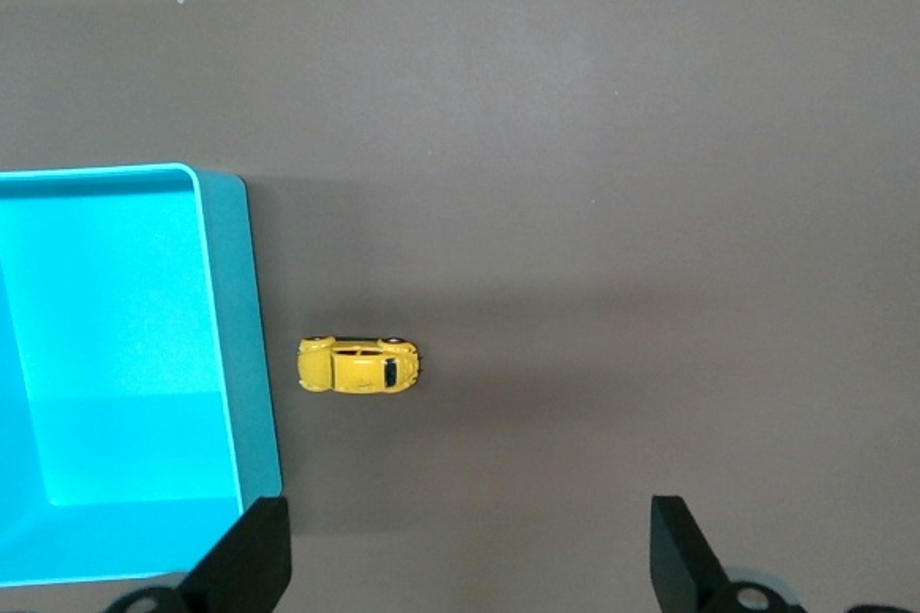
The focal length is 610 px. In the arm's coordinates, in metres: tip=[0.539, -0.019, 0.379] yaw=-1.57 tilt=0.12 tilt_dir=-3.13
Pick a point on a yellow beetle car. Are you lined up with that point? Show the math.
Yellow beetle car: at (342, 364)
Spot straight below the gripper: (498, 257)
Error right in the picture ~ -0.135 m
Error up in the picture ~ -0.083 m
Picture right, in the arm's axes = (cos(yaw), sin(yaw)) = (cos(-1.57), sin(-1.57)) = (0.001, -1.000)
Picture up, in the arm's axes = (-sin(yaw), cos(yaw)) = (1.000, 0.001)
Move = error right * picture right + error up * picture up = -0.135 * (0.001, -1.000) + (-0.083) * (1.000, 0.001) = (-0.083, 0.135) m
Target = tip + move = (0.539, -0.019) + (-0.083, 0.135) = (0.456, 0.116) m
Length of the move = sqrt((-0.083)**2 + 0.135**2) = 0.158 m
Lined up (within 0.02 m)? 0.158 >= 0.02, so no
